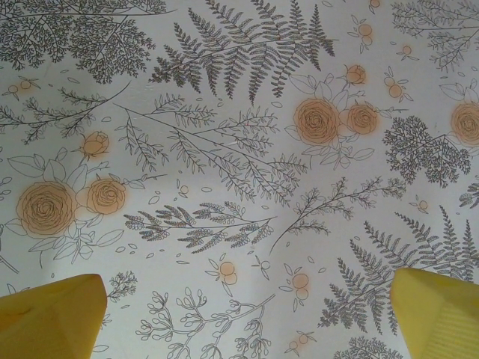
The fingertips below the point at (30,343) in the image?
No
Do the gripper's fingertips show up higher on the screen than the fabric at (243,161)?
No
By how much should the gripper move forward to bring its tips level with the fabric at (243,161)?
Around 144 millimeters
